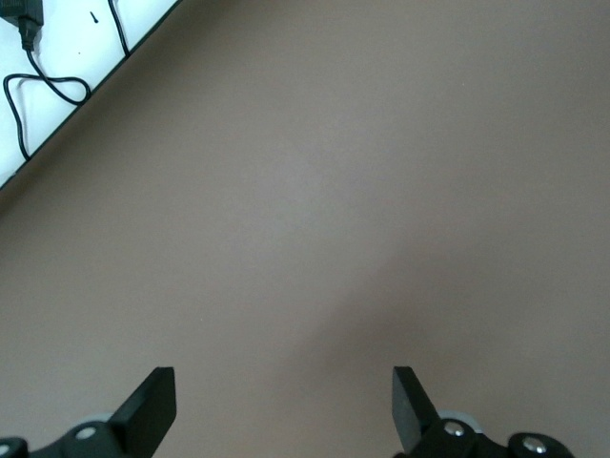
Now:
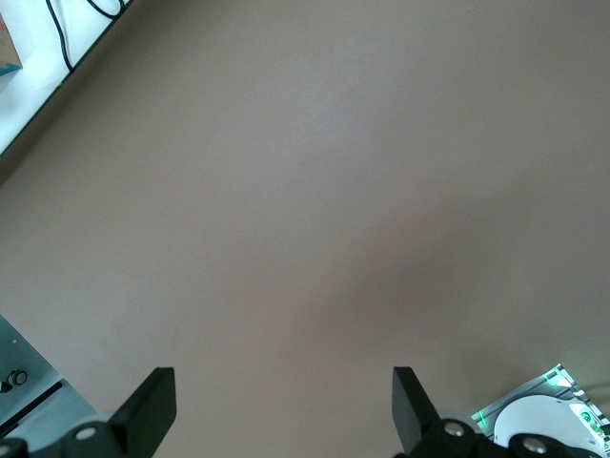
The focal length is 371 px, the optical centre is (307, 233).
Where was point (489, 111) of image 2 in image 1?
[505, 192]
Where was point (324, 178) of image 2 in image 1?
[317, 275]
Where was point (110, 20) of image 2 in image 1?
[74, 106]
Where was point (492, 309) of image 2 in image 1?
hidden
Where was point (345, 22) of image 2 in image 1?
[334, 101]
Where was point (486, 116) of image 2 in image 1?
[502, 199]
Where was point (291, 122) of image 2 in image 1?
[276, 211]
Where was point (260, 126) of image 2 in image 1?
[240, 216]
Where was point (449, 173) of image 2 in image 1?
[465, 264]
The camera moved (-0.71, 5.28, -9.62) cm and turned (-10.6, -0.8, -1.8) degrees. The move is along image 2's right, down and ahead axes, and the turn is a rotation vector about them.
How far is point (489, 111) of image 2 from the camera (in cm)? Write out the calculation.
In image 1: (505, 192)
Lens distortion: small
With the camera's turn undone = (505, 192) rotated by (10.6, 0.8, 1.8) degrees = (522, 126)
Parallax in x = 522 − 489 = 33 px
Pixels from centre = 522 − 307 = 215 px
Depth = (focal length × move right − pixels from centre × move ahead) ÷ parallax = (371 × (-0.71) − 215 × (-9.62)) ÷ 33 = (-263.41 − (-2068.3)) ÷ 33 = 1804.89 ÷ 33 = 54.7 cm
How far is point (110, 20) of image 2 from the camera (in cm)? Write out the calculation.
In image 1: (74, 106)
Lens distortion: small
With the camera's turn undone = (74, 106) rotated by (10.6, 0.8, 1.8) degrees = (67, 17)
Parallax in x = 67 − 110 = -43 px
Pixels from centre = 67 − 307 = -240 px
Depth = (focal length × move right − pixels from centre × move ahead) ÷ parallax = (371 × (-0.71) − (-240) × (-9.62)) ÷ (-43) = (-263.41 − 2308.8) ÷ (-43) = -2572.21 ÷ (-43) = 59.8 cm
